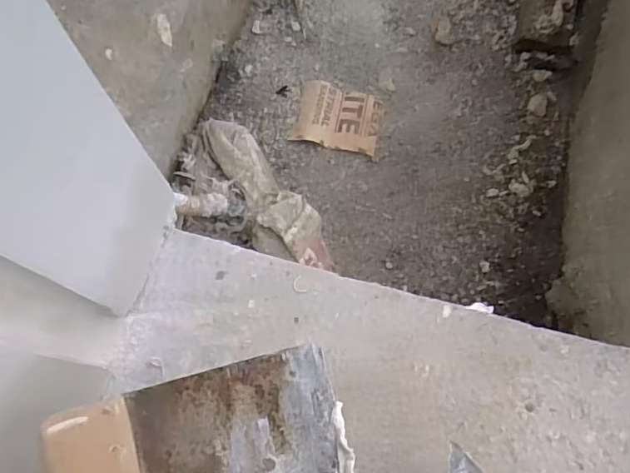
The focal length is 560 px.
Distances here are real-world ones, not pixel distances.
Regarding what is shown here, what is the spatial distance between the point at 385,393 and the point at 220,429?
175mm

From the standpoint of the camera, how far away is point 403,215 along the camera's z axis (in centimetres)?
67.6

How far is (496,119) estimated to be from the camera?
745 millimetres

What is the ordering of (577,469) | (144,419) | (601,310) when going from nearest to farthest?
(144,419), (577,469), (601,310)

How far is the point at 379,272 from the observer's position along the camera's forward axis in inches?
25.42

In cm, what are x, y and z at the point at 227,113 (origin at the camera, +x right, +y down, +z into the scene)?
(-11.0, -15.5, 70.4)

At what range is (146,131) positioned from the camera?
0.535 meters

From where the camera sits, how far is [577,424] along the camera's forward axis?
0.373m

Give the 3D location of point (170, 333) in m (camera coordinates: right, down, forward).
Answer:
(-0.101, 0.067, 0.388)

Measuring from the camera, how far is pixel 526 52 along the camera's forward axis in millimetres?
784

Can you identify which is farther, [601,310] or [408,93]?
[408,93]

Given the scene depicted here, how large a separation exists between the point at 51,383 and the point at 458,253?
0.488m

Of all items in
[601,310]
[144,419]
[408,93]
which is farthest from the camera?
[408,93]

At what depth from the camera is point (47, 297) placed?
1.016 feet

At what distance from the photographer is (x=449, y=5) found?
0.815 m

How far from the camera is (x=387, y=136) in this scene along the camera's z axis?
712 millimetres

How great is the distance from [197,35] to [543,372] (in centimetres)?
46.8

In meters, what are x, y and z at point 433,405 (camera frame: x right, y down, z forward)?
(0.080, 0.114, 0.376)

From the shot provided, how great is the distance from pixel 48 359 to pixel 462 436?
258mm

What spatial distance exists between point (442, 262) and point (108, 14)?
442 mm

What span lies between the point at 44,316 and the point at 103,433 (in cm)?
12.6

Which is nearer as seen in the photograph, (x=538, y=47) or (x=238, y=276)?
(x=238, y=276)

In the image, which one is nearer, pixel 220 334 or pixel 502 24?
pixel 220 334
